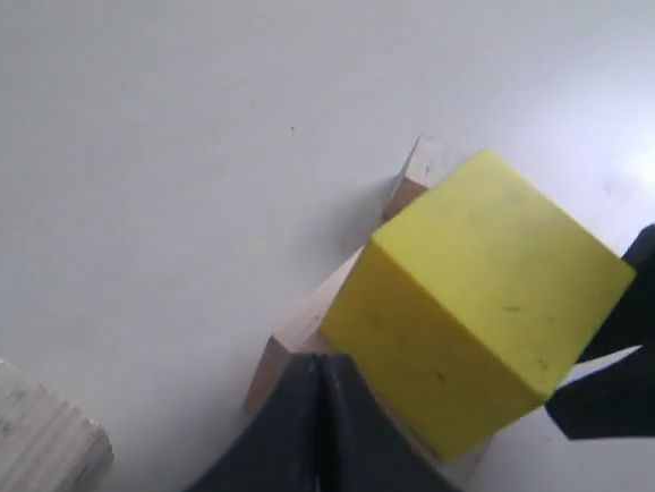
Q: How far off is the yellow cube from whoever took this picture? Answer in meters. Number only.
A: 0.145
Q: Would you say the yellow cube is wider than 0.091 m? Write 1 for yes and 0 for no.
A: 0
